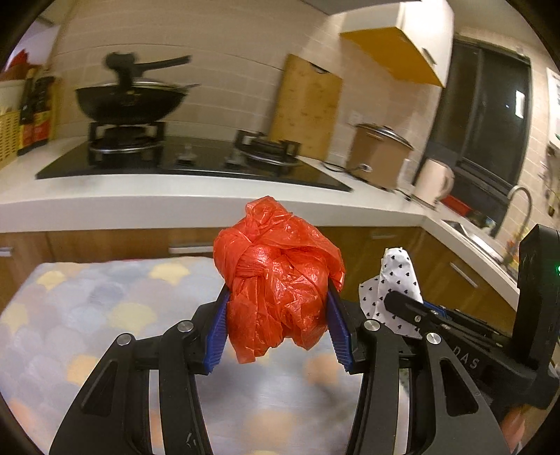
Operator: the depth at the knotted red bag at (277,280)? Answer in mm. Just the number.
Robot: 99
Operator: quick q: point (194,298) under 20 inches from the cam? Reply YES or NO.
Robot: YES
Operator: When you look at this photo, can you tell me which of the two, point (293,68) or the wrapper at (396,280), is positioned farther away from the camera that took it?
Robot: point (293,68)
